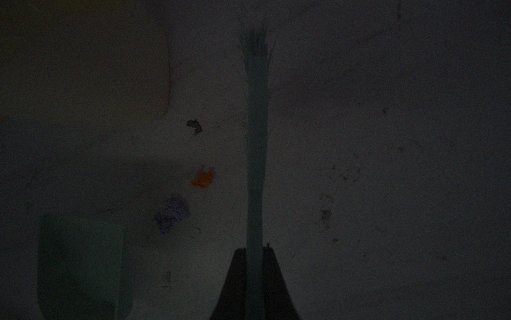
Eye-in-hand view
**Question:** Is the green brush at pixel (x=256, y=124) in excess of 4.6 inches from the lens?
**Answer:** No.

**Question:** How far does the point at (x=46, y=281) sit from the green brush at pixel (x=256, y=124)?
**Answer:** 14 inches.

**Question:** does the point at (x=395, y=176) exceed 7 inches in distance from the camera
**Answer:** Yes.

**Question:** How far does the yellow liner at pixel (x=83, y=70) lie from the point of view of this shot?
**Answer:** 7 inches.

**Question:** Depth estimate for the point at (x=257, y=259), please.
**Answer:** 3 inches.

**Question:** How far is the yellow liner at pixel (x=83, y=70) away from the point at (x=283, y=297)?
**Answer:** 10 inches.

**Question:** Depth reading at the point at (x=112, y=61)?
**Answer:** 8 inches.

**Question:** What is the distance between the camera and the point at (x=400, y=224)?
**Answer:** 10 inches.

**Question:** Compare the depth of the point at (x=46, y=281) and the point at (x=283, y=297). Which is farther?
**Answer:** The point at (x=46, y=281).

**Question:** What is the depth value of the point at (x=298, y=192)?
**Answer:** 11 inches.

